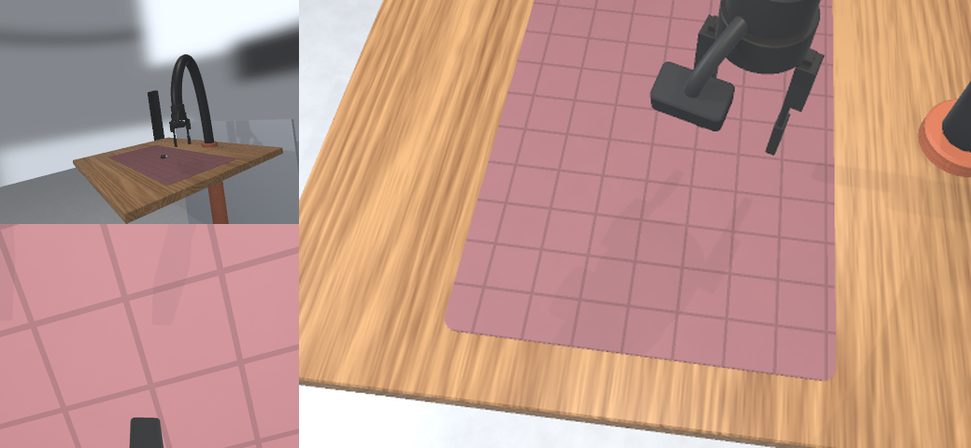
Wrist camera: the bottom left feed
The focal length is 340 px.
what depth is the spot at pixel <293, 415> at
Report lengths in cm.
18.0 cm
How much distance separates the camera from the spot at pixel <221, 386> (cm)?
17.5 cm
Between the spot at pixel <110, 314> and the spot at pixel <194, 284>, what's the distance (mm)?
43 mm
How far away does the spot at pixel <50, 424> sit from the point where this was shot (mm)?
177 mm
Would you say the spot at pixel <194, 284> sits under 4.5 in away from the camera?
no
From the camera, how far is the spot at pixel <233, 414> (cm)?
17.9 cm
